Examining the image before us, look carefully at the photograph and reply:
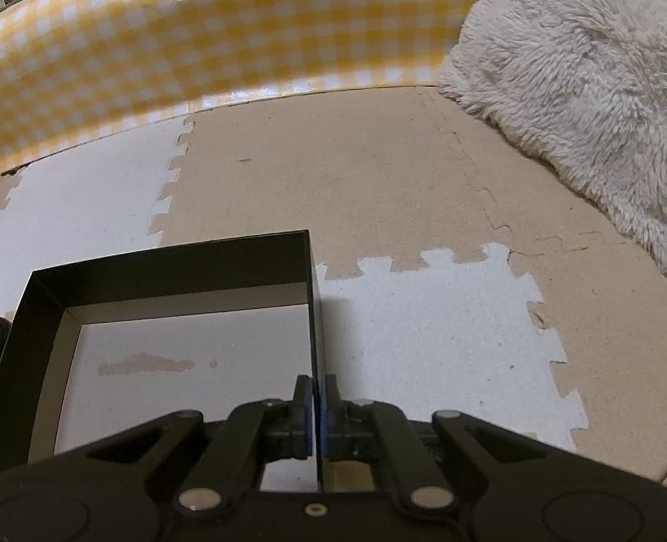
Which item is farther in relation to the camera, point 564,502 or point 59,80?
point 59,80

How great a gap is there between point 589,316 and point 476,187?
151 mm

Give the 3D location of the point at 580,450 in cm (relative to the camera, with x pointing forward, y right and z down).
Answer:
(18.8, 15.1, 10.7)

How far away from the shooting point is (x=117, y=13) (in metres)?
0.318

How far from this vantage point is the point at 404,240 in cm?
29.9

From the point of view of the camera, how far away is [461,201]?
0.323m

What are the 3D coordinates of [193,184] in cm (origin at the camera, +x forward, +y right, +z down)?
(36.9, -13.7, -8.7)

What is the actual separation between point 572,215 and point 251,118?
1.189ft

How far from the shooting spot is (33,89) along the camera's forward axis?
0.369 metres

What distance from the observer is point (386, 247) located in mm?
297

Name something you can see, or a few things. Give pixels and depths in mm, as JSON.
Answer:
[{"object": "foam mat", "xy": [418, 184], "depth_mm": 340}]

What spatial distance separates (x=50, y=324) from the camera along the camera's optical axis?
0.228 m

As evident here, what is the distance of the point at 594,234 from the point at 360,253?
0.688ft

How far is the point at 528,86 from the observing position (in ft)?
1.019

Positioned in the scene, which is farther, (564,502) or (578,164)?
(578,164)

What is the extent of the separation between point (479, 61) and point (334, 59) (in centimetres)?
17.7

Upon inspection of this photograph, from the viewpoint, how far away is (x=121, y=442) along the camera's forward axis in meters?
0.068

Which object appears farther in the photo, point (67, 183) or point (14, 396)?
point (67, 183)
